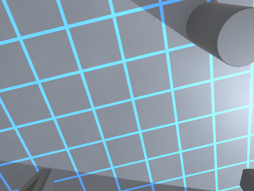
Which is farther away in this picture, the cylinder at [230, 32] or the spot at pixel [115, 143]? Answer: the spot at pixel [115, 143]
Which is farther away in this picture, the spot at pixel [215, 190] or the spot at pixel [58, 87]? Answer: the spot at pixel [215, 190]
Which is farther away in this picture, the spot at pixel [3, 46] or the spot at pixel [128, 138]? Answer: the spot at pixel [128, 138]
